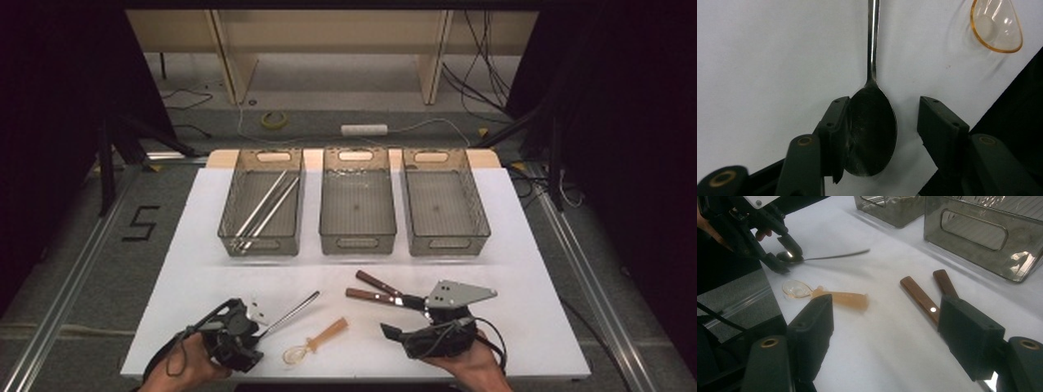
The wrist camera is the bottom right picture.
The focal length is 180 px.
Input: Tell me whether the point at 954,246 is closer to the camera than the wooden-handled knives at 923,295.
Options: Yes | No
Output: No
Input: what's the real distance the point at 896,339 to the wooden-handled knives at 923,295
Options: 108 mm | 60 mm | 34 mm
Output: 60 mm
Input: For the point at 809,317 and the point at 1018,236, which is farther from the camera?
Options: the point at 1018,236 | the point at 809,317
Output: the point at 1018,236
